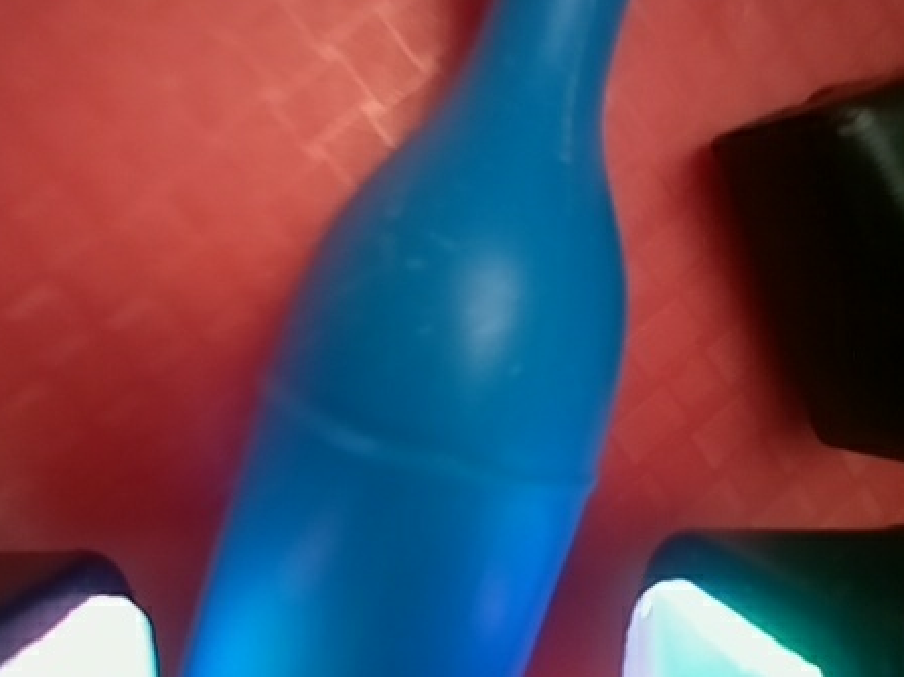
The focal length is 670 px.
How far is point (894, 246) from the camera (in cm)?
6.4
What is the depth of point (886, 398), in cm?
7.1
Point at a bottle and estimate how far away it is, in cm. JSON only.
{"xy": [436, 388], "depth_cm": 5.3}
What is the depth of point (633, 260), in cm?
8.3
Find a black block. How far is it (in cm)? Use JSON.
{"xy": [892, 266], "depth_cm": 6.5}
